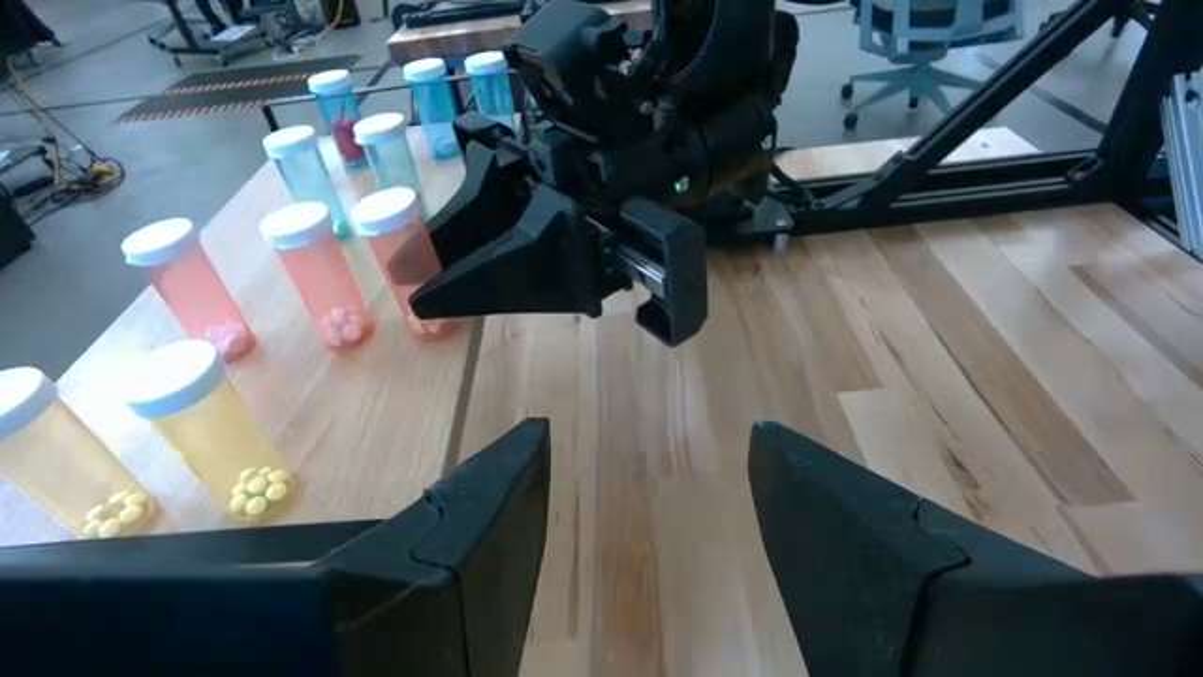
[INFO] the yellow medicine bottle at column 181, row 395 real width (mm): 24
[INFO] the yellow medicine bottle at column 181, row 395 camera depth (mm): 169
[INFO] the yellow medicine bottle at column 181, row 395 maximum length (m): 0.064
